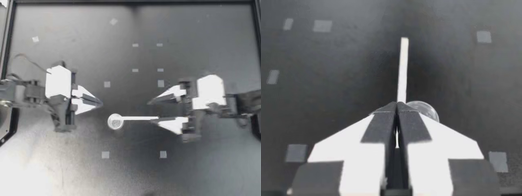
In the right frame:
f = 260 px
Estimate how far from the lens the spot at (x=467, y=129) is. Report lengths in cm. 29.2
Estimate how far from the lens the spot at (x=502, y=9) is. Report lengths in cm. 36.8
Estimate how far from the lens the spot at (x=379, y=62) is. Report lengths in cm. 32.5
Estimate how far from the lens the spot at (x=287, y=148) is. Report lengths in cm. 27.7
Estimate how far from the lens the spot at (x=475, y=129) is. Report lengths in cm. 29.3
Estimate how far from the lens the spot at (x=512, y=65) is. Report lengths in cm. 33.0
